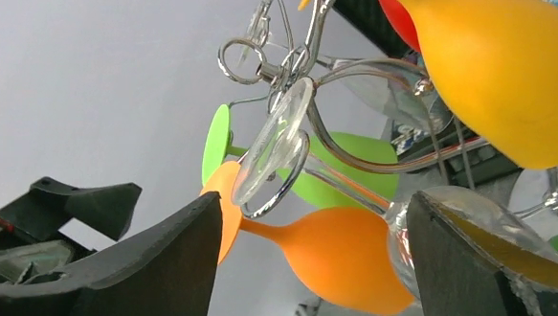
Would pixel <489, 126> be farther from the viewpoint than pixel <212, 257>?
Yes.
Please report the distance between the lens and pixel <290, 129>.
About 0.206 m.
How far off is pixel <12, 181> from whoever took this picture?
About 0.724 m.
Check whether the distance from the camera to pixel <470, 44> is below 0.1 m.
No.
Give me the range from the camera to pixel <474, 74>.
About 0.200 m.
